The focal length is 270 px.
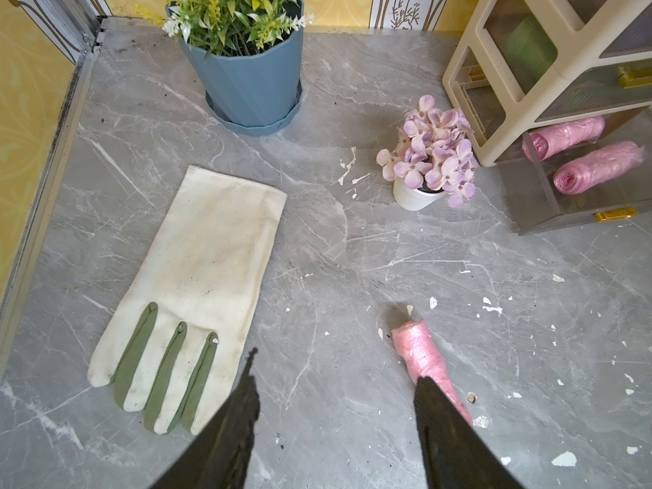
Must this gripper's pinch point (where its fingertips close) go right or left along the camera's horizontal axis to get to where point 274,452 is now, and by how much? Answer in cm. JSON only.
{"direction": "left", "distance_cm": 5.2}

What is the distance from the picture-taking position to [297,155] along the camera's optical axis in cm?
37.1

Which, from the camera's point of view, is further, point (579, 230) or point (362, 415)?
point (579, 230)

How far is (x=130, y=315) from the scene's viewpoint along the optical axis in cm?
29.1

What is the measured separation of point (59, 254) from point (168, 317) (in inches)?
5.91

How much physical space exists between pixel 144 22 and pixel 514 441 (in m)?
0.73

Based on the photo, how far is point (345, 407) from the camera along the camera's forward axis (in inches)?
11.11

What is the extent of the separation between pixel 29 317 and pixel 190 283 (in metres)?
0.16

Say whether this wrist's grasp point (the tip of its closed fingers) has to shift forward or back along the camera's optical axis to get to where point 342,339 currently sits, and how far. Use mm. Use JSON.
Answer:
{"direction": "forward", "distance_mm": 205}

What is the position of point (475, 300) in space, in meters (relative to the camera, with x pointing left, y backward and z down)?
(-0.177, -0.320, 0.062)

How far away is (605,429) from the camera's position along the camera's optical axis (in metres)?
0.28

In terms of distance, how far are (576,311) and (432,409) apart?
1.189 feet

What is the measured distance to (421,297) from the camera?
0.32m

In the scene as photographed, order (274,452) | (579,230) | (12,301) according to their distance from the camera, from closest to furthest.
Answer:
1. (274,452)
2. (12,301)
3. (579,230)

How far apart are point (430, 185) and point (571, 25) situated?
168 millimetres

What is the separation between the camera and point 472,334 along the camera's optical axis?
30.9 centimetres

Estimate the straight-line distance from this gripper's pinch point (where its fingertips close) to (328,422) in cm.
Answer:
21.6

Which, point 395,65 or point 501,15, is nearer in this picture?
point 501,15

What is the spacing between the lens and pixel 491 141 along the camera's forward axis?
0.34 meters

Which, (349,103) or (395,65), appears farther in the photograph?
(395,65)

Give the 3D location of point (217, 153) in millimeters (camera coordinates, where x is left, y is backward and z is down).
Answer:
(144, -366, -114)

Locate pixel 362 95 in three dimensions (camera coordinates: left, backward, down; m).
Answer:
(-0.055, -0.409, -0.213)

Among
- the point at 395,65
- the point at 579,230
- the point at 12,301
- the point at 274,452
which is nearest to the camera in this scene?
the point at 274,452

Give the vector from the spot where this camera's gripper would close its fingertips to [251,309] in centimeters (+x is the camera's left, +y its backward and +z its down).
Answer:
(8.3, -20.3, 1.7)

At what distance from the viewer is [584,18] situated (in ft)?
0.73

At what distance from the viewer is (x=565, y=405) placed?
0.953 ft

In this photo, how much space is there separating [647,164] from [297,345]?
19.37 inches
